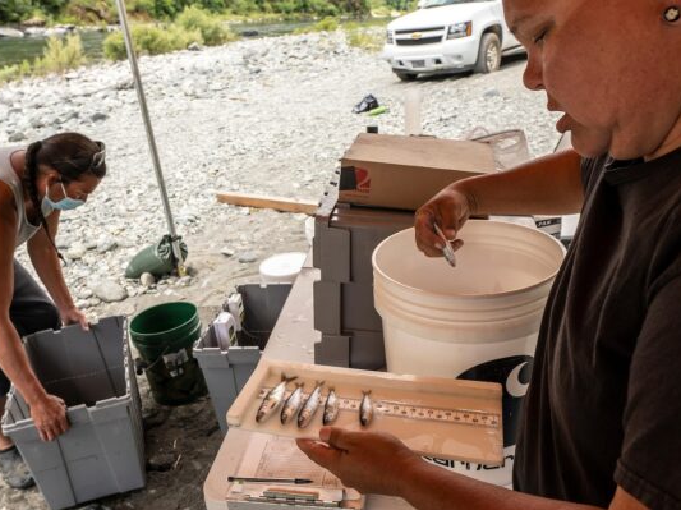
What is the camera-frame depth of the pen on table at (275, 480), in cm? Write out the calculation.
Edges: (227, 479), (312, 481)
True size parallel to the image plane ≈ 20.3 cm
Size in pixels = sqrt((312 - 227)^2 + (481 - 479)^2) = 85 px
Focal length ≈ 520 px
Distance = focal length * true size / size in pixels = 520 * 20.3 / 85 = 124.2 cm
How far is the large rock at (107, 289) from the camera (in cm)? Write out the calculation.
Edges: (91, 290), (127, 290)
True size parallel to the image plane ≈ 28.6 cm
Size in pixels = 127 - 91 = 36 px
Distance = focal length * true size / size in pixels = 520 * 28.6 / 36 = 413.1 cm
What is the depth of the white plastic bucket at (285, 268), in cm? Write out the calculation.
Edges: (258, 267), (303, 266)
True size parallel to the image plane ≈ 26.7 cm
Size in pixels = sqrt((303 - 258)^2 + (267 - 266)^2) = 45 px
Distance = focal length * true size / size in pixels = 520 * 26.7 / 45 = 308.5 cm
